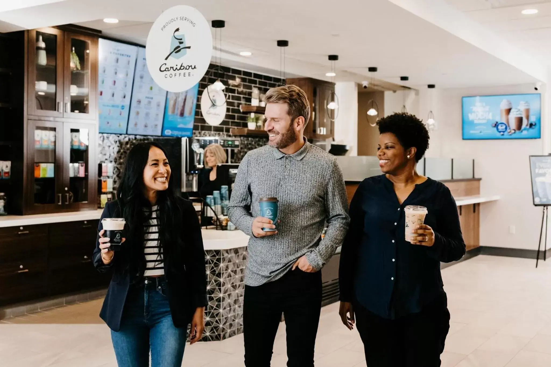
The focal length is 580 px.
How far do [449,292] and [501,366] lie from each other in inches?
104

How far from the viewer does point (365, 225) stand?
2.49 m

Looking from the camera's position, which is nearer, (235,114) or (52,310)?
(52,310)

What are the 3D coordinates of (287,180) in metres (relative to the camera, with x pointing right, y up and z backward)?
(0.05, 0.01, -2.47)

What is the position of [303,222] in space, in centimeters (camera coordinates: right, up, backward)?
(12, -16, -245)

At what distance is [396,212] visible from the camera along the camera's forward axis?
95.2 inches

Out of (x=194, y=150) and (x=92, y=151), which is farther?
(x=194, y=150)

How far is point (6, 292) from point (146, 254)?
3.78m

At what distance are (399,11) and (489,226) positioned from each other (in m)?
6.17

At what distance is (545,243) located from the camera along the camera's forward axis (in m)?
9.54

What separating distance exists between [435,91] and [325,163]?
862 cm

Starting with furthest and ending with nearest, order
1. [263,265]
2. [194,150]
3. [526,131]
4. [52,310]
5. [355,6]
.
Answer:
[526,131], [194,150], [52,310], [355,6], [263,265]

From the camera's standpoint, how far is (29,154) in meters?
5.90

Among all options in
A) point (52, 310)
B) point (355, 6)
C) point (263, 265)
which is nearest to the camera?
point (263, 265)

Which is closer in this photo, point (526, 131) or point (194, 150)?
point (194, 150)

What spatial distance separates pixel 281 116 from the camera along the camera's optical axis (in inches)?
95.7

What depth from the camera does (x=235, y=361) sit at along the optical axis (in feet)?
13.8

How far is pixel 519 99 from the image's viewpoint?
9.84m

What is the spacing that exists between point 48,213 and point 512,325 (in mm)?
4761

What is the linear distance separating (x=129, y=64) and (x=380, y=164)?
5364 millimetres

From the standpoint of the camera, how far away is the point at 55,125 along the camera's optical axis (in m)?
6.08

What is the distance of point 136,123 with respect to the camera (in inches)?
295

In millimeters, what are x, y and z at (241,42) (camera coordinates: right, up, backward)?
(-392, 1638, -6754)
